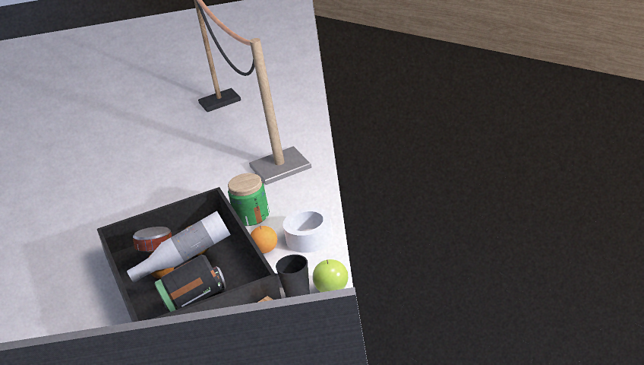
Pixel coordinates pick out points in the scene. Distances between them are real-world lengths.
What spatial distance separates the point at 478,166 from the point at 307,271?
2244 mm

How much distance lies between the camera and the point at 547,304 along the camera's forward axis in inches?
136.68

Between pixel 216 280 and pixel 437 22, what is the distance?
132.78 inches

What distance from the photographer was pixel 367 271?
12.374ft

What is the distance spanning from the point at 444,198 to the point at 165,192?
5.608ft

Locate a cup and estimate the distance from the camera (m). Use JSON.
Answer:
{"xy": [294, 275], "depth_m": 2.096}

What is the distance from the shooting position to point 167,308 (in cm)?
210.6

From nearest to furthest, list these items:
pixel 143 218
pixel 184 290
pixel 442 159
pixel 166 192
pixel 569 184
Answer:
pixel 184 290 < pixel 143 218 < pixel 166 192 < pixel 569 184 < pixel 442 159

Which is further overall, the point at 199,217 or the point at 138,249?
the point at 199,217

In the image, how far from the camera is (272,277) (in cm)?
213.2

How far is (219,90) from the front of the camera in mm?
2969

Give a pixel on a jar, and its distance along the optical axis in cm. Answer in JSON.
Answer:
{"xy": [188, 284], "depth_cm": 210.2}

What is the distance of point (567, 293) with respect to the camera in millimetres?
3505

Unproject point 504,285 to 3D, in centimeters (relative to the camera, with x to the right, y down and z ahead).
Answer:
(63.1, 35.5, 358.8)

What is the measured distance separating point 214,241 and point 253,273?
0.112 meters

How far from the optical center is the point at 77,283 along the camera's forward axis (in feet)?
7.697

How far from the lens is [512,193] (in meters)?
4.045

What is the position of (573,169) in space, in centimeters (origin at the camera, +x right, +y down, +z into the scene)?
(99.9, -5.3, 412.2)

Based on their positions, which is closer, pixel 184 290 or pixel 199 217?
pixel 184 290
